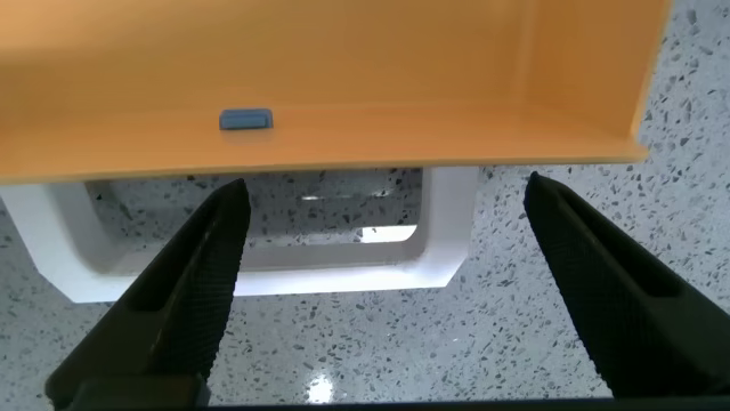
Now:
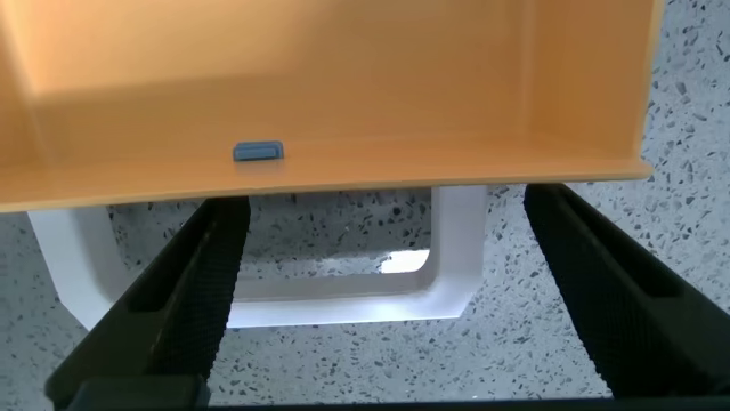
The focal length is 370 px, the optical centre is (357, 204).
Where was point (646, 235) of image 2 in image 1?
[637, 178]
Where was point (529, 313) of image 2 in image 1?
[515, 256]
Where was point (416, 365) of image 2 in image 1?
[399, 309]
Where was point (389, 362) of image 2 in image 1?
[371, 305]
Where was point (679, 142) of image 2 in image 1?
[682, 77]
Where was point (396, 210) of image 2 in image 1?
hidden
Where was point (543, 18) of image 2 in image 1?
out of view
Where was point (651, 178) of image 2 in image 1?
[649, 117]
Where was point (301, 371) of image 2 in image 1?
[280, 315]
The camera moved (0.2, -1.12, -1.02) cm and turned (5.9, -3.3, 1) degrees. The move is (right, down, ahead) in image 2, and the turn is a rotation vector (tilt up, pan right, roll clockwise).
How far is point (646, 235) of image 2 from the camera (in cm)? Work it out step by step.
In image 1: (637, 178)
Lens distortion: small
Without the rotation = (637, 178) rotated by (-5.9, 3.3, -1) degrees = (671, 211)
Shift in x = 671 − 646 = 25 px
Pixels from centre = 671 − 357 = 314 px
Depth = (focal length × move right − pixels from centre × move ahead) / shift = (370 × 0.2 − 314 × (-1.02)) / 25 = (74 − (-320.28)) / 25 = 394.28 / 25 = 15.8 cm
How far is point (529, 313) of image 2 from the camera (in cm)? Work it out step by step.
In image 1: (515, 256)
Lens distortion: small
Without the rotation = (515, 256) rotated by (-5.9, 3.3, -1) degrees = (546, 294)
Shift in y = 294 − 313 = -19 px
Pixels from centre = 294 − 204 = 90 px
Depth = (focal length × move down − pixels from centre × move ahead) / shift = (370 × (-1.12) − 90 × (-1.02)) / (-19) = (-414.4 − (-91.8)) / (-19) = -322.6 / (-19) = 17.0 cm
